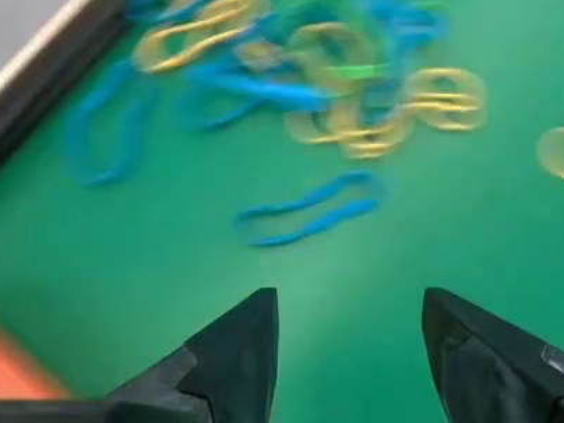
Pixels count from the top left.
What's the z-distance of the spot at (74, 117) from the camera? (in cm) 26.0 centimeters
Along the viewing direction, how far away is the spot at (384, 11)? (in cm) 25.7 centimeters
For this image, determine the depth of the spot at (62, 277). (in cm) 23.8 centimeters
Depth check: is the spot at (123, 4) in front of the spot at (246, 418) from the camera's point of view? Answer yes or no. no
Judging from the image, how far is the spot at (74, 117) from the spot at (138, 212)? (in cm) 6.7 centimeters
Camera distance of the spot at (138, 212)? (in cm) 24.6 centimeters
